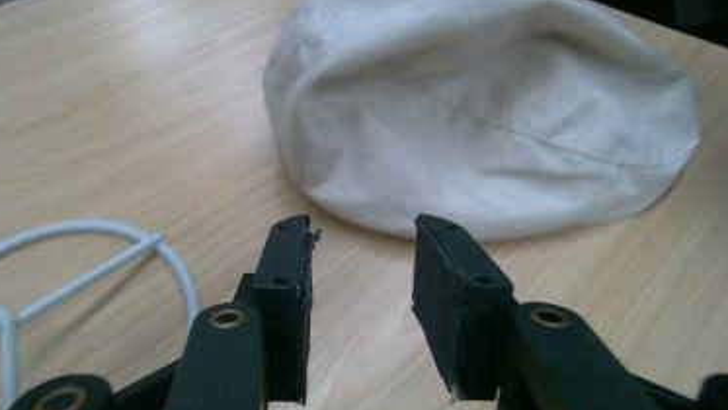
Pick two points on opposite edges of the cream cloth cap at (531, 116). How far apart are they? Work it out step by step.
Real size: about 24.1 cm
Edge pixels: (270, 116), (695, 116)
Size in pixels = 695 - 270 = 425 px
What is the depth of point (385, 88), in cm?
20.9
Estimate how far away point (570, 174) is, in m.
0.221
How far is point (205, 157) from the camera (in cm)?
26.9
